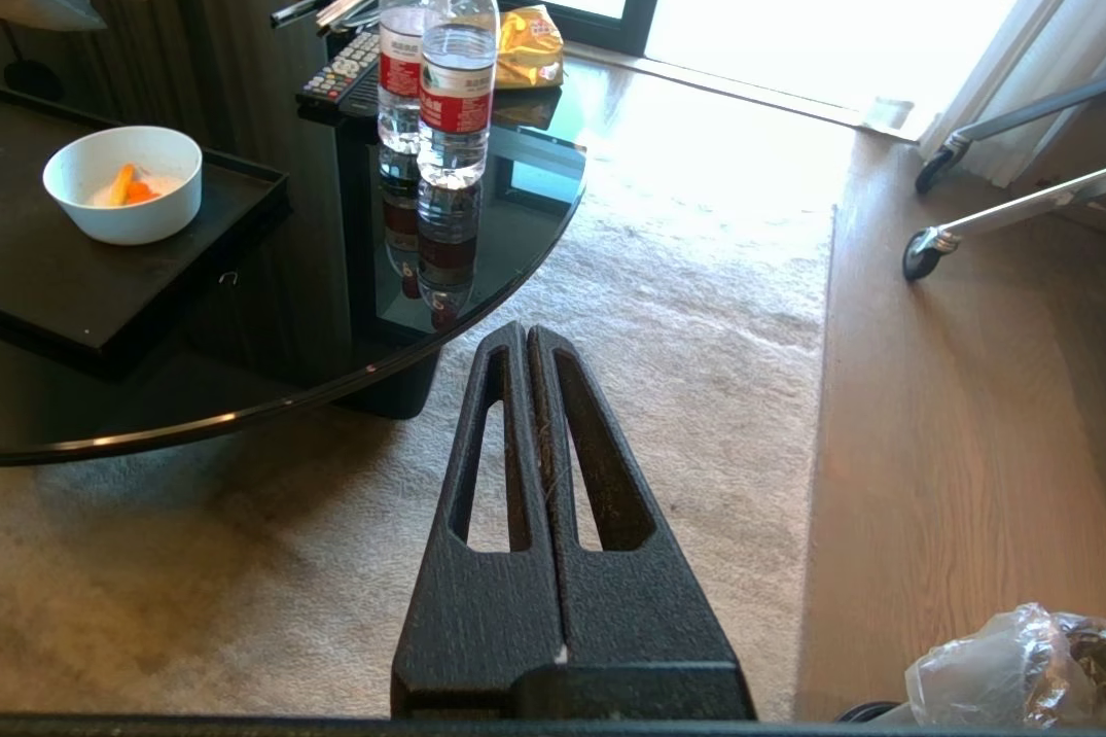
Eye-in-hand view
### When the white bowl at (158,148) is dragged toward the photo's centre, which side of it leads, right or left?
Right

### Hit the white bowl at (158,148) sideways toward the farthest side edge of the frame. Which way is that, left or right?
Right

